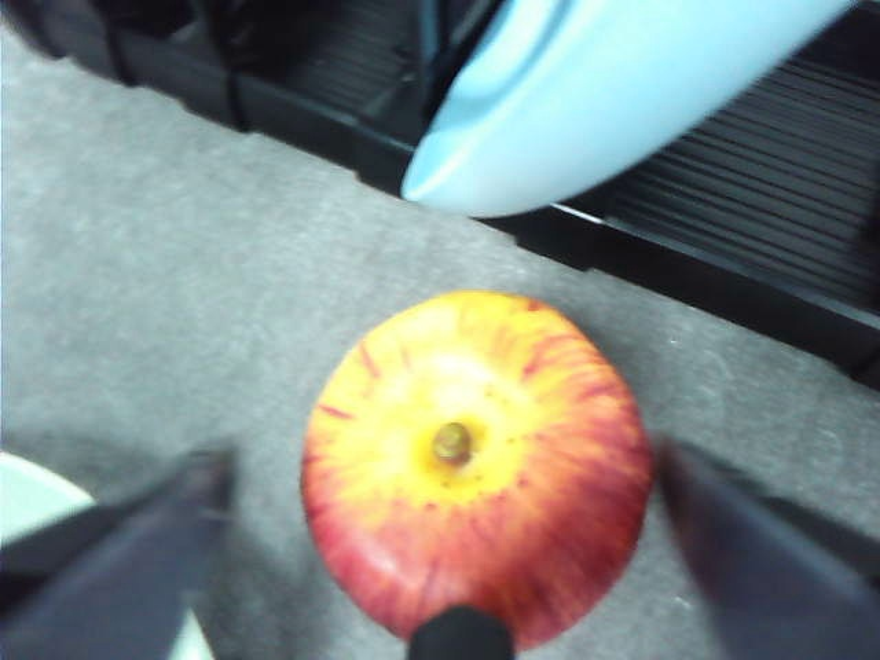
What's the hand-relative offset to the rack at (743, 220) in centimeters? It needs 8.6 cm right, 3.6 cm up and 6.6 cm forward.
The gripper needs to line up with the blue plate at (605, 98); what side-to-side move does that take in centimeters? Approximately 1.9 cm right.
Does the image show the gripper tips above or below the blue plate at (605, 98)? In the image, the gripper tips are below the blue plate at (605, 98).
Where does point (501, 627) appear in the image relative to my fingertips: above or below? Point (501, 627) appears below the fingertips in the image.
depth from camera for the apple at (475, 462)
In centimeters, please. Depth: 10.9 cm.
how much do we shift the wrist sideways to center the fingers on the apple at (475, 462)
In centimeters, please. Probably 0.4 cm right.
